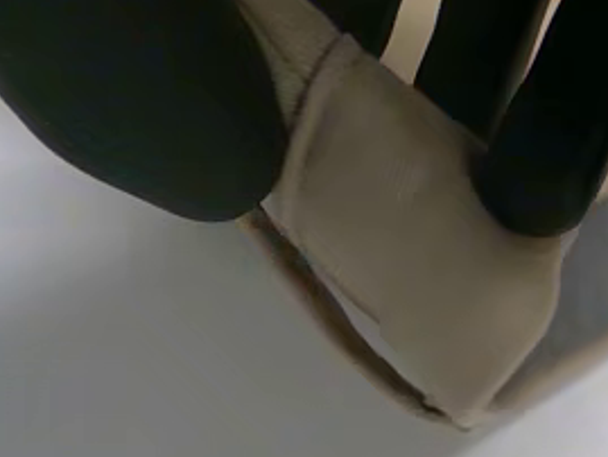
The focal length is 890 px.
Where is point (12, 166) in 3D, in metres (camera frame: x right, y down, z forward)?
(-0.055, -0.012, 0.178)

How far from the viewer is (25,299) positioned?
0.17m

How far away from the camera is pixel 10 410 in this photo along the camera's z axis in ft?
0.51

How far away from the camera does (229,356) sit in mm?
177

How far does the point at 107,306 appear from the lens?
0.564ft

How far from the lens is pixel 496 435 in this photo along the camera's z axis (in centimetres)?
19.4

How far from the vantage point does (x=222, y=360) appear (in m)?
0.18

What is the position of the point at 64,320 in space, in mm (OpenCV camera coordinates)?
(-43, 17, 168)

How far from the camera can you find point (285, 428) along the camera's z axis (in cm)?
17.5

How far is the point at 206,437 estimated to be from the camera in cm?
16.7

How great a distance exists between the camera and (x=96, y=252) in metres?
0.18
